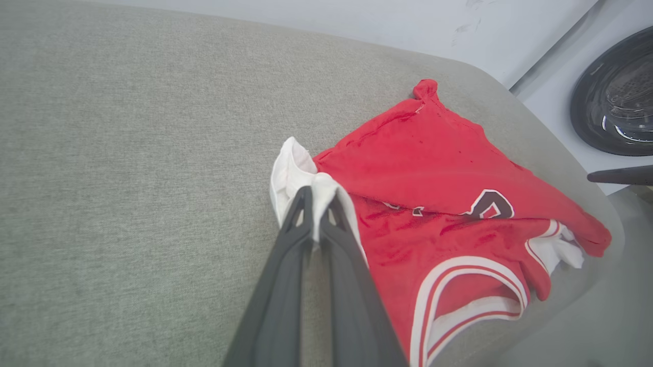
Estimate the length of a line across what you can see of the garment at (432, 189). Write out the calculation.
Real span ≈ 24.4 cm
Edge pixels: (379, 115), (521, 313)
Apparent span = sqrt((521 - 379)^2 + (313 - 115)^2) = 244 px
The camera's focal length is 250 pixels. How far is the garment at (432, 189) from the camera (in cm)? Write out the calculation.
Distance from the camera = focal length * real span / apparent span = 250 * 24.4 / 244 = 25.0 cm
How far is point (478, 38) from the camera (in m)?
0.819
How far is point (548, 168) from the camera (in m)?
0.396
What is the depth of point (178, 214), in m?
0.175
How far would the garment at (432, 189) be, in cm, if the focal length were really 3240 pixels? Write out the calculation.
Distance from the camera = focal length * real span / apparent span = 3240 * 24.4 / 244 = 324.0 cm
